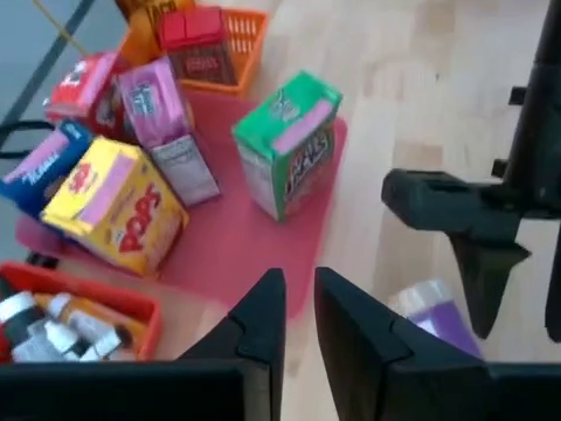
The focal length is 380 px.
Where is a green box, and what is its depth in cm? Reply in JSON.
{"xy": [284, 133], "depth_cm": 26.4}
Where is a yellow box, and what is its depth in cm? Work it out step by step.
Location: (115, 208)
Edges: (93, 251), (150, 161)
Apparent size = sqrt((150 - 93)**2 + (251 - 161)**2) = 107 px
Physical size ~ 7.6 cm
Distance = focal length * physical size / apparent size = 380 * 7.6 / 107 = 27.0 cm
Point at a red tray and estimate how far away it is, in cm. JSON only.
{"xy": [235, 243], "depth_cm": 36.3}
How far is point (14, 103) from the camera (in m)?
1.614
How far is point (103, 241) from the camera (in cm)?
26.3
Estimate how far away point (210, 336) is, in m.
0.067
